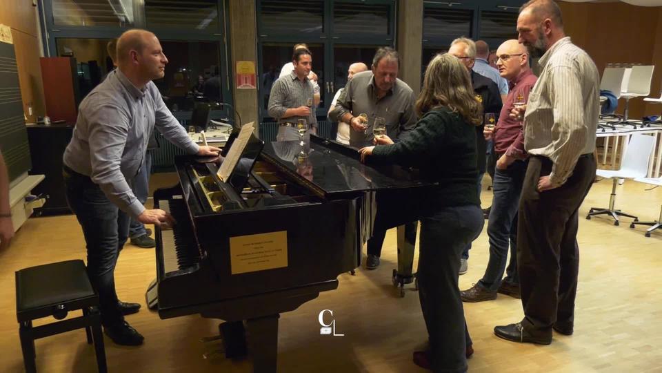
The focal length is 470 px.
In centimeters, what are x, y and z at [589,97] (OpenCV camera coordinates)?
(121, -42, 219)

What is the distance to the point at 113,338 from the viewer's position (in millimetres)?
2611

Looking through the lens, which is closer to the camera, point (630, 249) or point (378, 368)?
point (378, 368)

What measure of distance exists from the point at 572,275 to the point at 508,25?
672 cm

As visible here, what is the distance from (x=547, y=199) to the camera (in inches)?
91.7

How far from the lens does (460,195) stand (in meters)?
2.11

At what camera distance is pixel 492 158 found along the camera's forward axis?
4086 mm

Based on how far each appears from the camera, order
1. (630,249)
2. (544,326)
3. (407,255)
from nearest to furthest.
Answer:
1. (544,326)
2. (407,255)
3. (630,249)

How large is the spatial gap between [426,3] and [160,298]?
704cm

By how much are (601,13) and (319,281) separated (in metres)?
9.30

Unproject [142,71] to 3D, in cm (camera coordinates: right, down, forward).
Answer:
(-90, -55, 221)

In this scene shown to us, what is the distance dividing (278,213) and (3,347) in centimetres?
202

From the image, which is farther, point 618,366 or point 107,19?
point 107,19

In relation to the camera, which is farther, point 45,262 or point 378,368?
point 45,262

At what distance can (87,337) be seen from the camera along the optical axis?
262 centimetres

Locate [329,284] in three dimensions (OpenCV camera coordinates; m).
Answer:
(0.00, 0.38, 1.81)

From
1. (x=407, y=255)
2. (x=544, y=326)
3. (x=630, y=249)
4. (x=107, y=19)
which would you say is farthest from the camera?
(x=107, y=19)

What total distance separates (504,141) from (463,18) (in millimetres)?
5485

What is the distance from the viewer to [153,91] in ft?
8.59

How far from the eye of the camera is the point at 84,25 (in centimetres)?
602

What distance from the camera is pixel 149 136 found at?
2.50 m

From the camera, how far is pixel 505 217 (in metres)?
2.99

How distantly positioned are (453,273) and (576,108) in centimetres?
92
